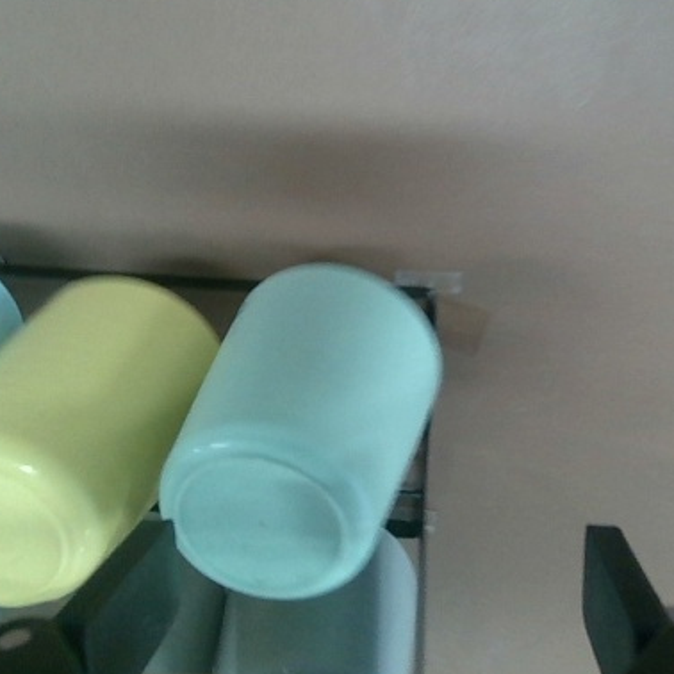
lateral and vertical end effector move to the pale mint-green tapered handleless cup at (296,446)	2.2 centimetres to the left and 2.2 centimetres up
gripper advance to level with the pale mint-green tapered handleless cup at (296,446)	0.5 centimetres
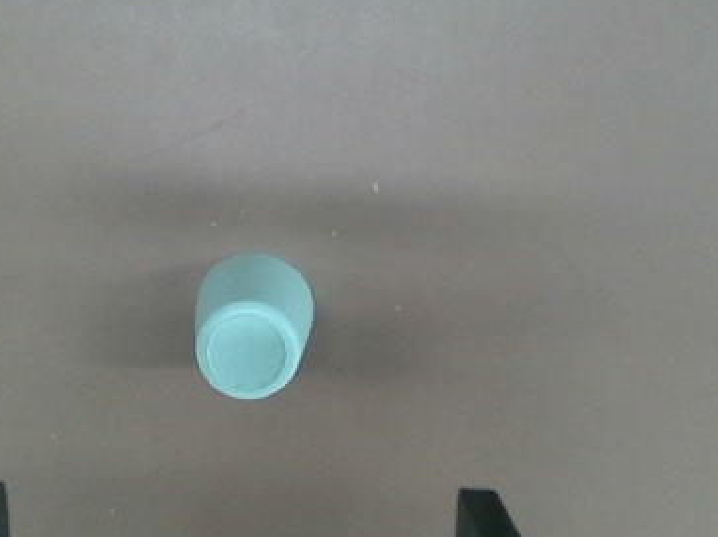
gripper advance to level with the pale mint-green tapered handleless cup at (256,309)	24.4 centimetres
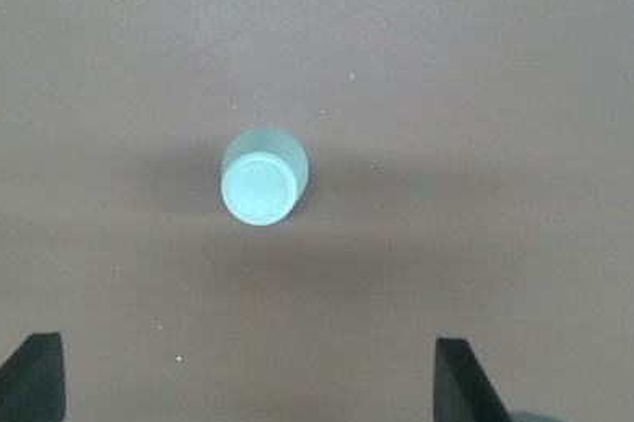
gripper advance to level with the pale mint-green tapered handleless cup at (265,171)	30.1 centimetres
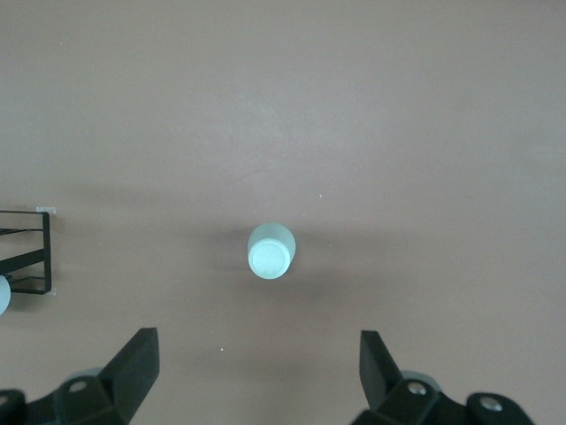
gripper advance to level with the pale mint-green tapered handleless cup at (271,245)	29.1 centimetres
